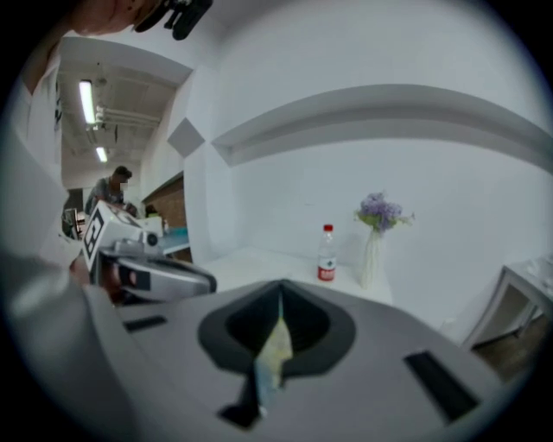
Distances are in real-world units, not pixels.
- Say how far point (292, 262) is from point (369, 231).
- approx. 15 inches
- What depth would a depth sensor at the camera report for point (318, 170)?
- approx. 23 inches
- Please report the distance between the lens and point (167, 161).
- approx. 54 inches
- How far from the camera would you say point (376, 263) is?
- approx. 13 inches
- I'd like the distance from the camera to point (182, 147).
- approx. 32 inches
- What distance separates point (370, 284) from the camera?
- approx. 14 inches
